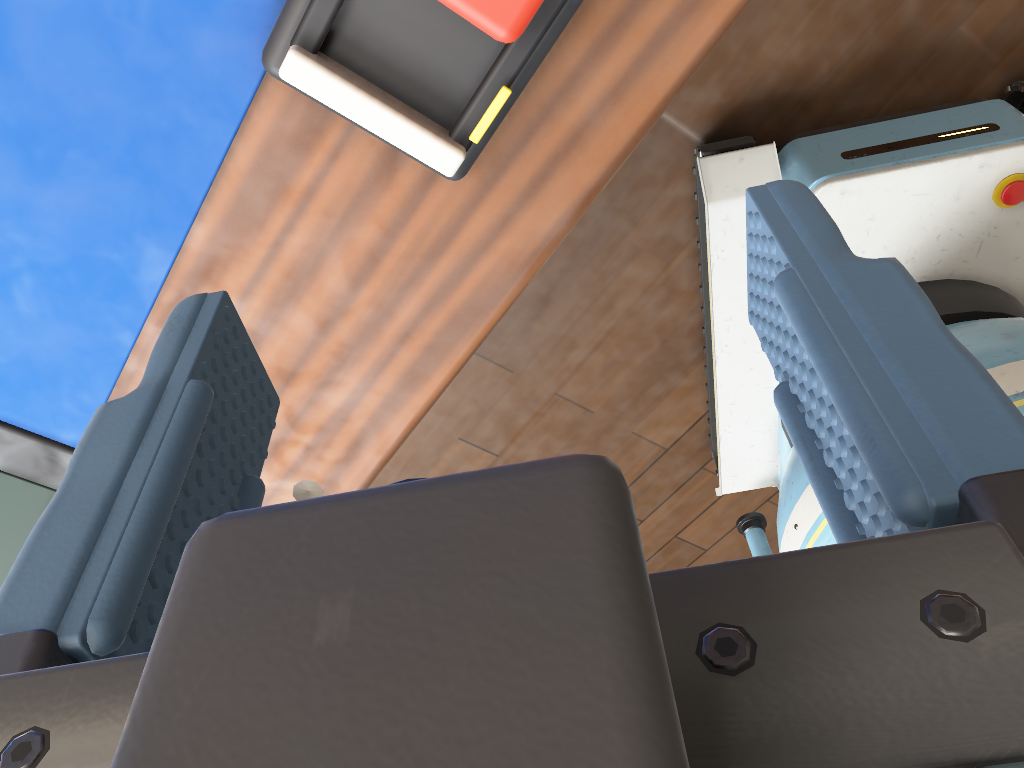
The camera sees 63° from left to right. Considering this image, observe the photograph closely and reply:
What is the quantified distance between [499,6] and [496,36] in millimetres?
12

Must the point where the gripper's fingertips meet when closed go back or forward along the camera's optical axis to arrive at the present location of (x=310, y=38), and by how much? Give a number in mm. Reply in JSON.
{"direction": "forward", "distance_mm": 203}

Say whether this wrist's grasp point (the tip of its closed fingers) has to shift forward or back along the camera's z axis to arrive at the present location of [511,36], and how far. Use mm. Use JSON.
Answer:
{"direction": "forward", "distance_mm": 178}

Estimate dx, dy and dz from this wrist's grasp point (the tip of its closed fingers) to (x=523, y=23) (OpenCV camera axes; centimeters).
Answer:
(0.8, -12.9, 17.6)

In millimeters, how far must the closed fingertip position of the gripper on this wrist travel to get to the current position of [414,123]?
249

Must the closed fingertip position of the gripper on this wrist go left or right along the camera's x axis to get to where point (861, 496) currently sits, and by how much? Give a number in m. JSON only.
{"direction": "right", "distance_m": 0.049}

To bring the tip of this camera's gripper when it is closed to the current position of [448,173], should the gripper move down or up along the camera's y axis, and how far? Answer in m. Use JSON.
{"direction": "up", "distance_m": 0.084}

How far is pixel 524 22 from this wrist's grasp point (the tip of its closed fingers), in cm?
21.8

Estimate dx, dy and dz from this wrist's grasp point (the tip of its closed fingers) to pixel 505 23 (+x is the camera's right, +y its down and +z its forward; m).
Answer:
(0.001, -0.128, 0.174)

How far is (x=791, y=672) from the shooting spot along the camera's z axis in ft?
0.211

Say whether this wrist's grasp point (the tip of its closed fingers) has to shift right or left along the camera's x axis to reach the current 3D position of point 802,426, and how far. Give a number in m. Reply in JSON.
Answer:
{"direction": "right", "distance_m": 0.049}

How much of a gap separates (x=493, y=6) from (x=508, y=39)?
0.048ft

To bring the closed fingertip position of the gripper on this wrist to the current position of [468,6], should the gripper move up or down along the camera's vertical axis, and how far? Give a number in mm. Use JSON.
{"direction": "up", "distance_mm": 133}

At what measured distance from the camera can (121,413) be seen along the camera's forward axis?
0.126 meters

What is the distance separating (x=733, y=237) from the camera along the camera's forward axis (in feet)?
3.796

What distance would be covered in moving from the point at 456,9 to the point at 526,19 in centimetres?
2.8

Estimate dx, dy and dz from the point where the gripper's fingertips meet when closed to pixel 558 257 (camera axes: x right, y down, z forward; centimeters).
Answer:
(7.8, -18.6, 116.8)

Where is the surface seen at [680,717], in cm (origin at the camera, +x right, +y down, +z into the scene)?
(1.3, 2.5, 6.3)

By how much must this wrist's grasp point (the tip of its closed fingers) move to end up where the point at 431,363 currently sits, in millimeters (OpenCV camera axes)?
(-47, 3, 362)

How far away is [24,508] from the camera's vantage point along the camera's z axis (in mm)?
569
